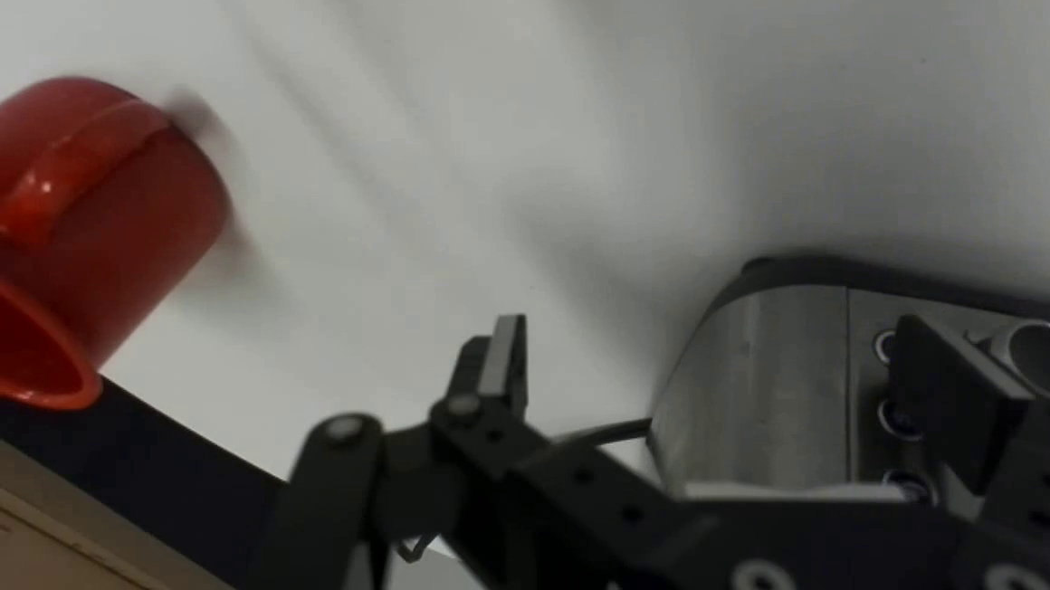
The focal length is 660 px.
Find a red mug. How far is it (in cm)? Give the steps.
Pixel: (114, 202)
Opposite edges: (114, 87), (114, 351)
Apparent span = 351 - 87 = 264 px
Real span ≈ 9.0 cm
Distance from the camera = focal length · real span / apparent span = 660 · 9.0 / 264 = 22.5 cm
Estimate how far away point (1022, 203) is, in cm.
17.5
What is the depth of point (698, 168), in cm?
19.3
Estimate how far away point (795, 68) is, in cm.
16.6
